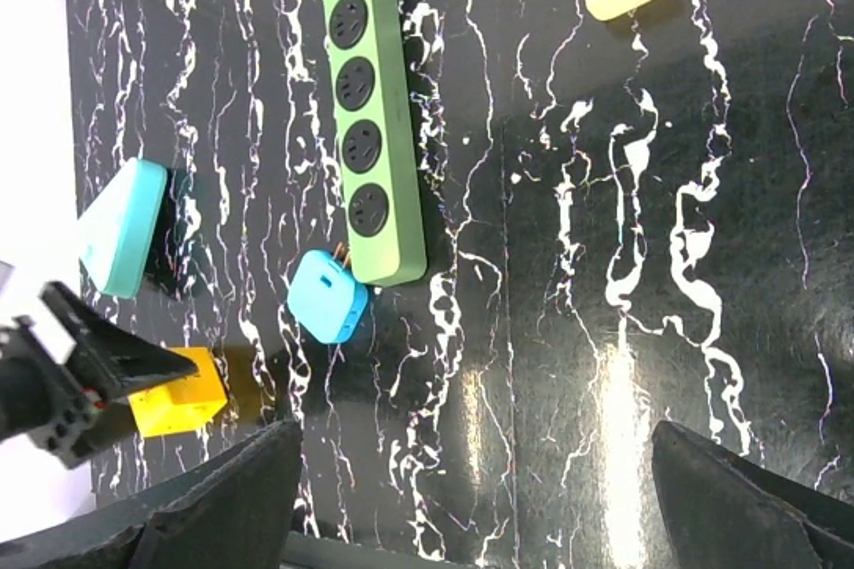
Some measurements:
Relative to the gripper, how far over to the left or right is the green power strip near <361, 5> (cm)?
7.9 cm left
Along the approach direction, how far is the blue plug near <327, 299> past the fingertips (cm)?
25.4 cm
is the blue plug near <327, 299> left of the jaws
yes
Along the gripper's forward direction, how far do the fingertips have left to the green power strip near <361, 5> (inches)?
14.7 in
